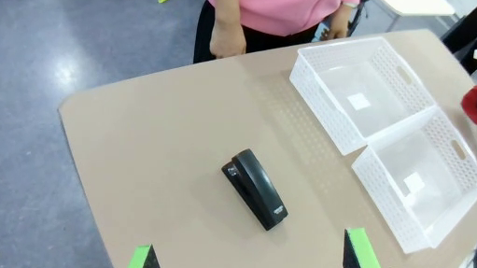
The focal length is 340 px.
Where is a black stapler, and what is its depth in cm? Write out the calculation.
Position in the image: (245, 173)
Edges: (233, 156), (280, 220)
Apparent size = sqrt((280 - 233)^2 + (220 - 156)^2) = 79 px
Real size ≈ 11.2 cm
Depth = focal length * real size / apparent size = 340 * 11.2 / 79 = 48.2 cm
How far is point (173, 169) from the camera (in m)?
0.500
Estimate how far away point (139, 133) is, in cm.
51.6
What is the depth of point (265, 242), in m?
0.479
